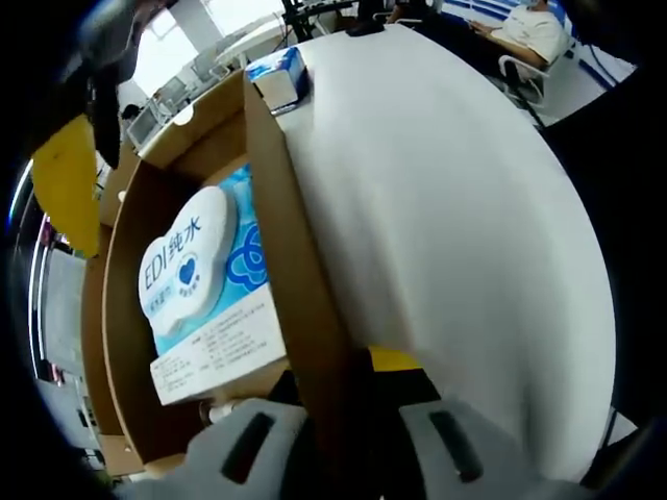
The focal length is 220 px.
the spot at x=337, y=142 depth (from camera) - 187 mm
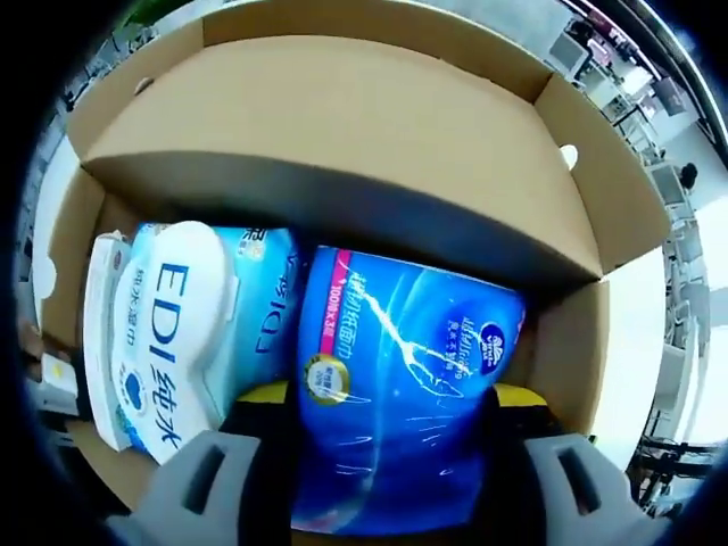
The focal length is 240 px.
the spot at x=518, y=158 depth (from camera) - 75 mm
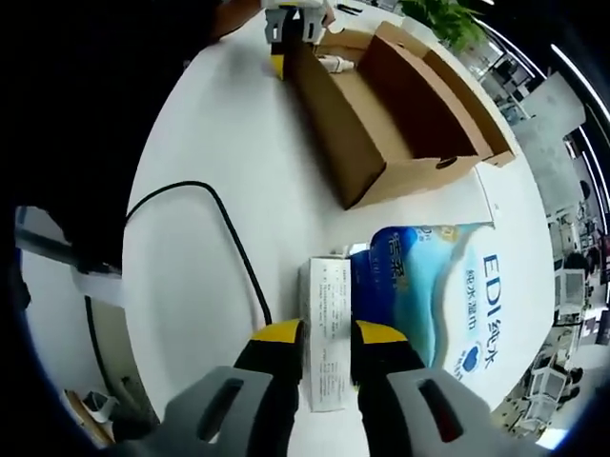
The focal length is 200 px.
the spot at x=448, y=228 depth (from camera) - 101 mm
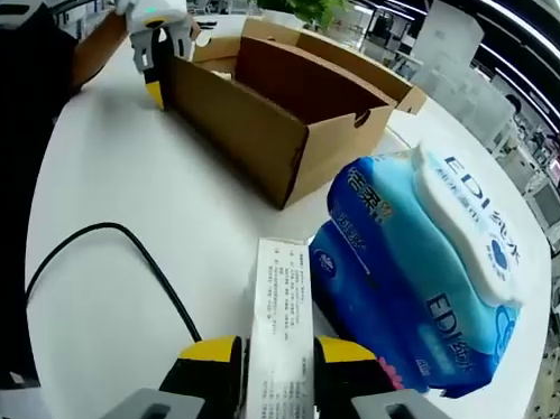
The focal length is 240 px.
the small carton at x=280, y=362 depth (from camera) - 79 mm
